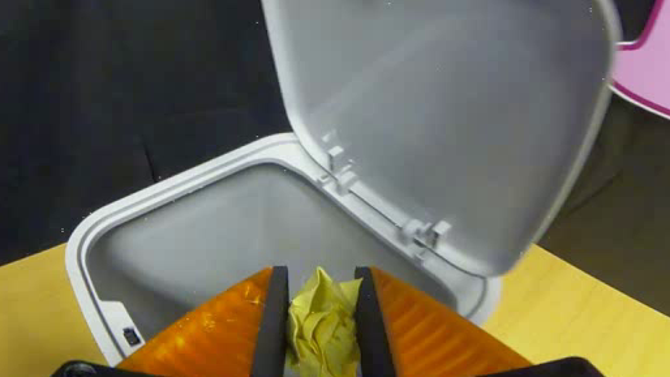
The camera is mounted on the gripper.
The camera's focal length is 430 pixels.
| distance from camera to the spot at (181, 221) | 25.8 centimetres |
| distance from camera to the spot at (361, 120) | 21.3 centimetres |
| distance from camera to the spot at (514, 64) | 12.4 centimetres |
